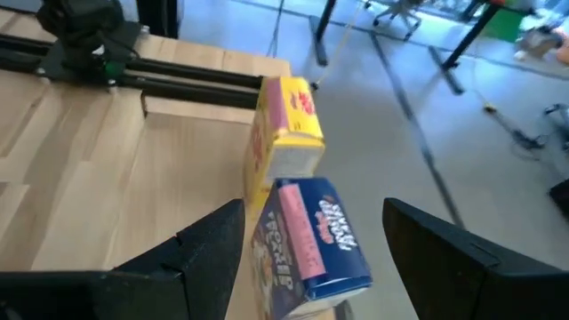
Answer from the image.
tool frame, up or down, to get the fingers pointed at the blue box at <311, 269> down
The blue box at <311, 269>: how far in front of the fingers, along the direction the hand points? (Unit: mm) 22 millimetres
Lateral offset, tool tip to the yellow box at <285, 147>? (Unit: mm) 14 millimetres left
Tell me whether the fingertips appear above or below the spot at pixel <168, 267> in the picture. above
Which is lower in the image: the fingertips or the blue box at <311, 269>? the blue box at <311, 269>
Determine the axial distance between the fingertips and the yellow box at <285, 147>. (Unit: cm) 10 centimetres
